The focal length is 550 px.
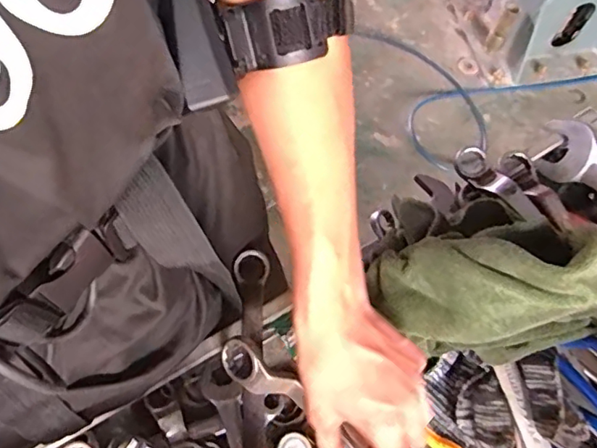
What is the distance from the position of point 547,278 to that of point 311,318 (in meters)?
0.158

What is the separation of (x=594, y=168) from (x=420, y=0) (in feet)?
4.271

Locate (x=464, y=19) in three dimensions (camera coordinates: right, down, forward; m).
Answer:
(0.489, -0.601, 1.647)

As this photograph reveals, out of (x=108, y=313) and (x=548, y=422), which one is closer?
(x=108, y=313)

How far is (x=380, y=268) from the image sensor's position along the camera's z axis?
0.426m

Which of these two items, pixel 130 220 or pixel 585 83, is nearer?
pixel 130 220

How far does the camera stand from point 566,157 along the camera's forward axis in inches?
22.20

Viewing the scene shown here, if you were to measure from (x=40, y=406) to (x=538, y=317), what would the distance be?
0.333 meters

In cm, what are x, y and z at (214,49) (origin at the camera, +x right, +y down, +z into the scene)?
(-4.4, -9.2, 28.9)

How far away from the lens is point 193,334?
1.254 ft

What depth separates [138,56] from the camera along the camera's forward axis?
0.214 meters

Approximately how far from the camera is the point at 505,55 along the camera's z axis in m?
1.556

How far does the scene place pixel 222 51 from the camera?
29.1cm

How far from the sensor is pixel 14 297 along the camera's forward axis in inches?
9.75

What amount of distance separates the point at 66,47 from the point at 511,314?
333mm

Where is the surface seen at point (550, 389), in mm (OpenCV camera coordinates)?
(186, 122, 415)

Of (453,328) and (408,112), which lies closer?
(453,328)

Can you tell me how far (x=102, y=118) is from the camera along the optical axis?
0.747 ft

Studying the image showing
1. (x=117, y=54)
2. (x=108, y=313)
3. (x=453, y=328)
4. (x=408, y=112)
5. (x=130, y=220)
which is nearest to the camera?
(x=117, y=54)

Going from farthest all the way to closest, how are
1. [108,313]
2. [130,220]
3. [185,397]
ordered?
[185,397] → [108,313] → [130,220]

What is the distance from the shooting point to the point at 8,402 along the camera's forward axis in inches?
11.53

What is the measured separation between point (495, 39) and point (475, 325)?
4.469 ft

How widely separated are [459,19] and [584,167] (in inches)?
49.12
